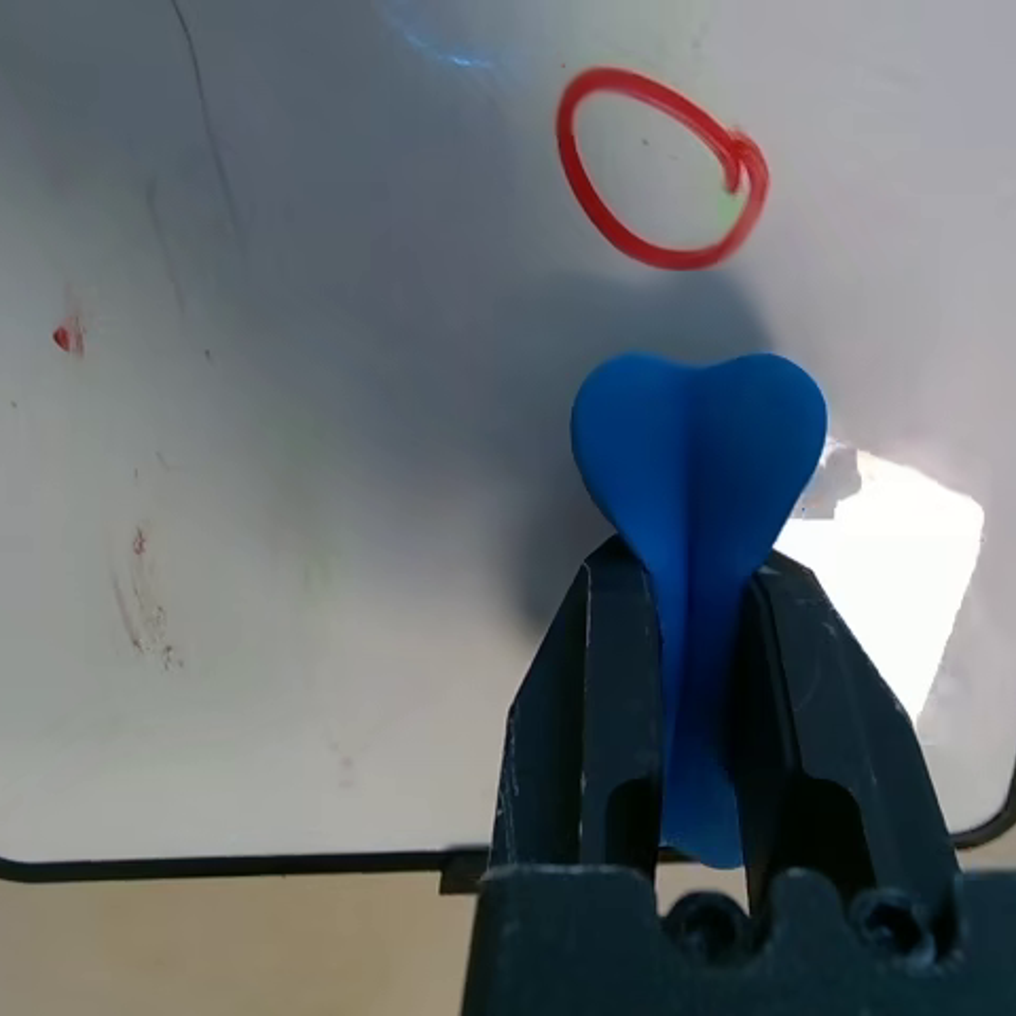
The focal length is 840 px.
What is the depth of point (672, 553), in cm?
10.7
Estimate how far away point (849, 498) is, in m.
0.156
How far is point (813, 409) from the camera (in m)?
0.108
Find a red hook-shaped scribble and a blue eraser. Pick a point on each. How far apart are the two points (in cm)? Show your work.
Red hook-shaped scribble: at (744, 159), depth ≈ 12.8 cm
Blue eraser: at (697, 456), depth ≈ 10.9 cm
Offset in the image plane ≈ 4.8 cm
Depth offset = 12.8 − 10.9 = 1.9 cm
Straight-line distance = √(offset in the image plane² + depth offset²) = √(4.8² + 1.9²) = 5.2 cm
